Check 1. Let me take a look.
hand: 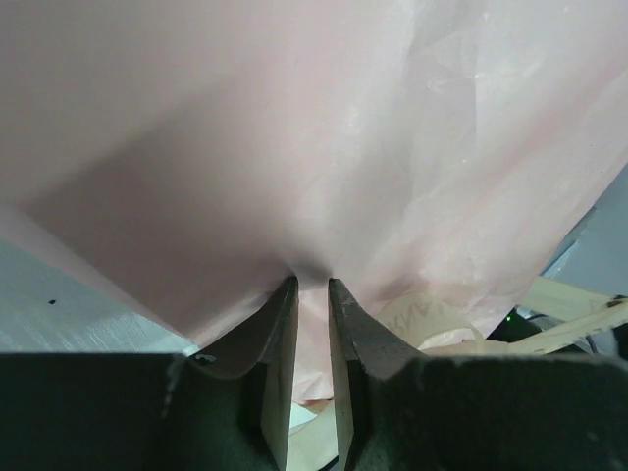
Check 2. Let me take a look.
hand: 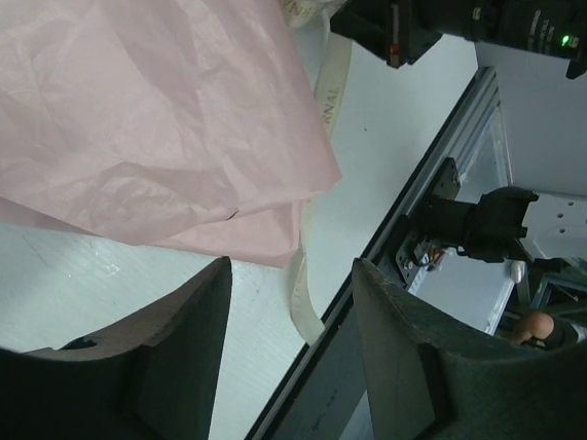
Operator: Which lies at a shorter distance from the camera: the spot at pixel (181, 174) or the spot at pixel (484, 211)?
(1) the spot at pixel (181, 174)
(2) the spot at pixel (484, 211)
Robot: (1) the spot at pixel (181, 174)
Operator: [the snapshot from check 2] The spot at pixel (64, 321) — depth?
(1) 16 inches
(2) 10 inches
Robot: (2) 10 inches
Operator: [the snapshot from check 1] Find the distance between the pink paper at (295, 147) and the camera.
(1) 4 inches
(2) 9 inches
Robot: (1) 4 inches
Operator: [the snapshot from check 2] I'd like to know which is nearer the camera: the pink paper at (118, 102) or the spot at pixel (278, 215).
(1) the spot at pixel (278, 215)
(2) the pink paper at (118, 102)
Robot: (2) the pink paper at (118, 102)
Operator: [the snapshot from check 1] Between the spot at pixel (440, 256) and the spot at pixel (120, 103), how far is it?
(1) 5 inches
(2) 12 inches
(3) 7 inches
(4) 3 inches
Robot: (3) 7 inches
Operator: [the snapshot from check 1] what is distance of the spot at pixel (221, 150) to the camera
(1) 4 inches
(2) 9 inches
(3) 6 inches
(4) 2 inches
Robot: (1) 4 inches
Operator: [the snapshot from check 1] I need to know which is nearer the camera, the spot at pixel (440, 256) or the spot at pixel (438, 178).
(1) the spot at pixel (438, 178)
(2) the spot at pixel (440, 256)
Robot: (1) the spot at pixel (438, 178)
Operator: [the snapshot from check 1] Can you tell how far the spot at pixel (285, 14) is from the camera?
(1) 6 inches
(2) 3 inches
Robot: (2) 3 inches
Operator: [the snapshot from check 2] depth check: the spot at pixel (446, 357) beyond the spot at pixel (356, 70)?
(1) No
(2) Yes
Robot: (1) No
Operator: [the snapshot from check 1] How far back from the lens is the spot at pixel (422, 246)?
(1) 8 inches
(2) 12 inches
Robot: (1) 8 inches
